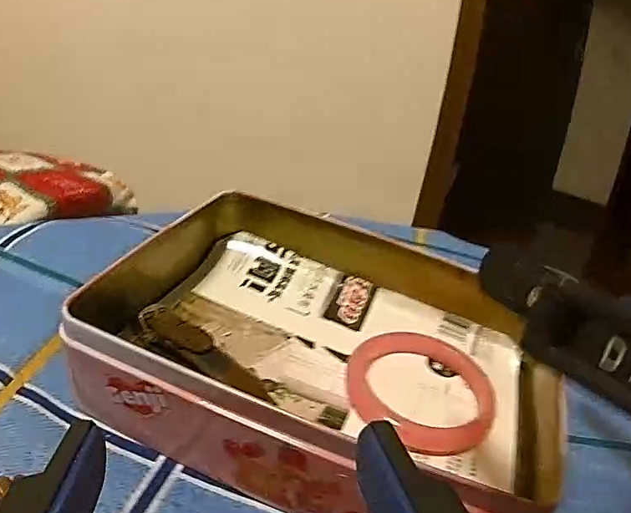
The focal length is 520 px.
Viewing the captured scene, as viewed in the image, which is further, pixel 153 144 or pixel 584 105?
pixel 584 105

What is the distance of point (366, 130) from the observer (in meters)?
1.270

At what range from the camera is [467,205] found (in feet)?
8.495

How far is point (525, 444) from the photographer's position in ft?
0.707

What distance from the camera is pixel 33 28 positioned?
1.178 meters

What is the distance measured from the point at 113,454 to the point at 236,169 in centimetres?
121.2

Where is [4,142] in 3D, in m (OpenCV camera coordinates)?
(-0.927, -0.370, 1.334)

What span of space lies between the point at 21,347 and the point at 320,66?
1132 mm

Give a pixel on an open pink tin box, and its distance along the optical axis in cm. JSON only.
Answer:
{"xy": [224, 433], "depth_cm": 16.3}

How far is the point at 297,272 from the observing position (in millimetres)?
299

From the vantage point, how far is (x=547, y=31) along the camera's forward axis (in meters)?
2.405

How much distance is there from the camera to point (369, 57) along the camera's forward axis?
1187mm

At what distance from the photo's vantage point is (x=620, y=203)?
2754 mm

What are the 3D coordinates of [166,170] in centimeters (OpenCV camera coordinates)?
(-40.1, -23.9, 135.7)

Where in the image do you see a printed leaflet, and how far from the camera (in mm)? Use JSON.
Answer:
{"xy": [291, 299], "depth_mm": 285}

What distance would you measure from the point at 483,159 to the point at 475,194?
0.202 meters

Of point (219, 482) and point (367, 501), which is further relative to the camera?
point (219, 482)

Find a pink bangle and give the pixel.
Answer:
[424,395]

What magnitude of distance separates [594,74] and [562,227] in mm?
908

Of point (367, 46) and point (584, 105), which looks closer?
point (367, 46)
